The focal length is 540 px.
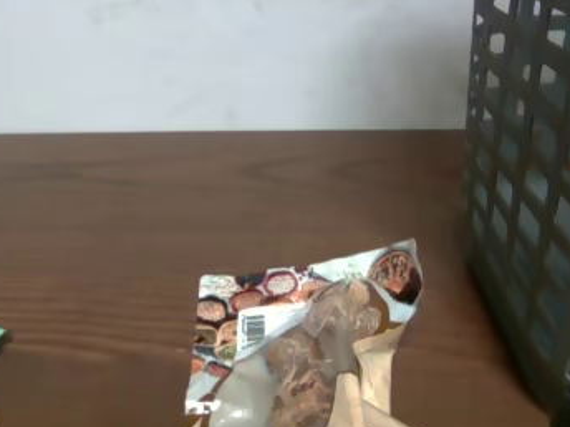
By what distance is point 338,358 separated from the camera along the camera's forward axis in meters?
0.257

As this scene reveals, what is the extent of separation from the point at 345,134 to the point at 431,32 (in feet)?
0.445

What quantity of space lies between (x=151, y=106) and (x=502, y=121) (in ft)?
1.343

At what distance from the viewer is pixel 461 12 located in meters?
0.557

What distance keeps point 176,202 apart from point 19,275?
0.489ft

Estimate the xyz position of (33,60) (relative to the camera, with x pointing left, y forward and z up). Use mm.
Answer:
(275, 573, 168)

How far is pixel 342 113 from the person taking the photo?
24.05 inches

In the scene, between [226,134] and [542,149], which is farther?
[226,134]

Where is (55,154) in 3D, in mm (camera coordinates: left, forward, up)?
(248, 565, 64)

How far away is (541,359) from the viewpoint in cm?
28.7

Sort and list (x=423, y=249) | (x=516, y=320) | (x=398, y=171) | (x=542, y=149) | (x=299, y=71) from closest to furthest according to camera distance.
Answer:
(x=542, y=149), (x=516, y=320), (x=423, y=249), (x=398, y=171), (x=299, y=71)

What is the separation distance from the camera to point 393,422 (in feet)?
0.736

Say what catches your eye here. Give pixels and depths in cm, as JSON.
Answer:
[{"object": "plain white wall", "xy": [128, 32], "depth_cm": 56.0}]

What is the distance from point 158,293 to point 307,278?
10.8 cm

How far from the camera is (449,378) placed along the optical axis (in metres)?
0.318

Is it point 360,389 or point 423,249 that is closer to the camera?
point 360,389

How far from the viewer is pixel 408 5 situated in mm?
552

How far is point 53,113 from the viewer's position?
1.984 feet
